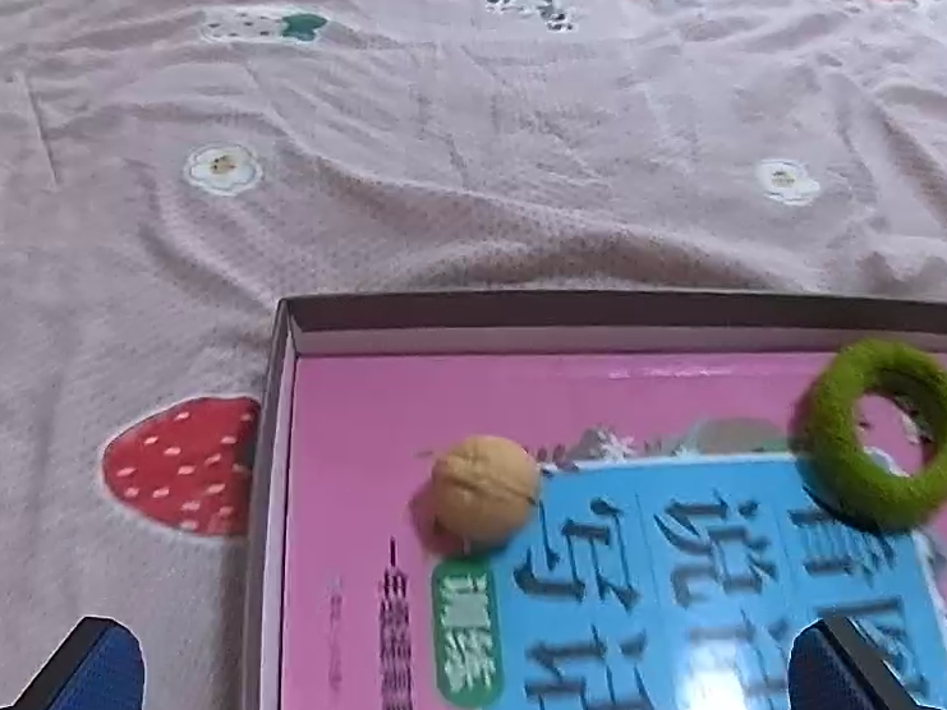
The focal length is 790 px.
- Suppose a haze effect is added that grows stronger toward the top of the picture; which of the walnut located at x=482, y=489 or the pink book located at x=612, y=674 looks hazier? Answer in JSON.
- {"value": "the walnut"}
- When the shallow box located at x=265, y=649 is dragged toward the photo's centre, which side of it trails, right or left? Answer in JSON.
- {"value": "left"}
